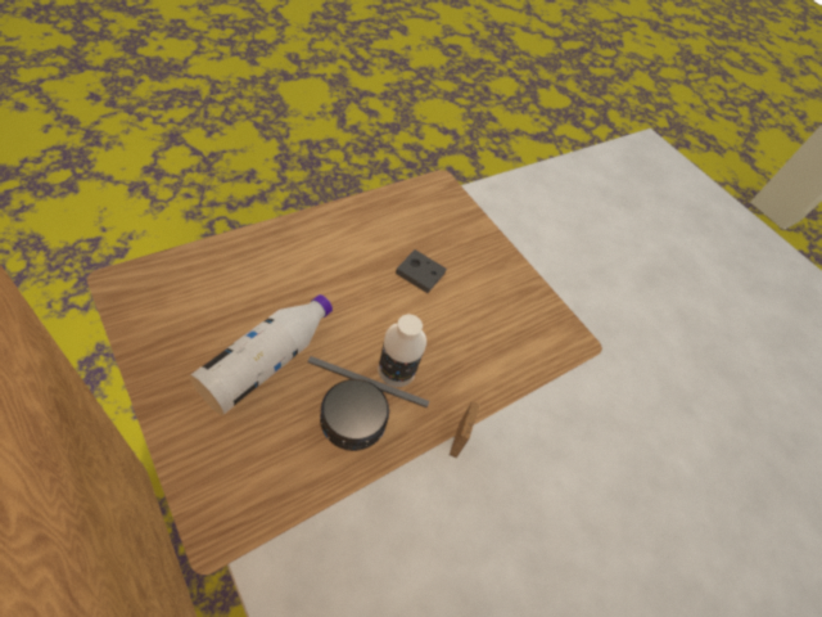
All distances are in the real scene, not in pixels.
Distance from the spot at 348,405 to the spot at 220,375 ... 6.1 inches
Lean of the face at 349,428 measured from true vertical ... 90 deg
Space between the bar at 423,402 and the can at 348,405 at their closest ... 0.4 inches
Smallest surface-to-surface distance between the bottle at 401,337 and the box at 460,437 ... 3.3 inches
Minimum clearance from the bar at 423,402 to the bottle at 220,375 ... 0.5 inches
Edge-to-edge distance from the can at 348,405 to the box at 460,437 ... 3.4 inches
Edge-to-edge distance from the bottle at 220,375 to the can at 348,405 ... 2.6 inches
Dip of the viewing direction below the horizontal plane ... 53 deg
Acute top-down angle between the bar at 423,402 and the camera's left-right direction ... 18 deg
